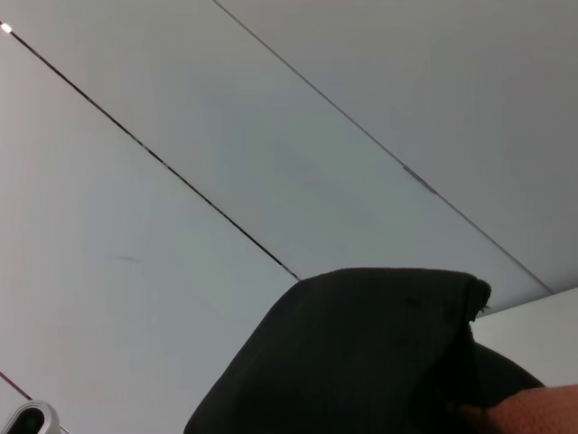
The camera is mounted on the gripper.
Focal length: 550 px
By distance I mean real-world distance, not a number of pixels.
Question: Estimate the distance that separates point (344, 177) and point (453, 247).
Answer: around 15.5cm

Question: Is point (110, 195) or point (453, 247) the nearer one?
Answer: point (453, 247)

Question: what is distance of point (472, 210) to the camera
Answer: around 59.4cm

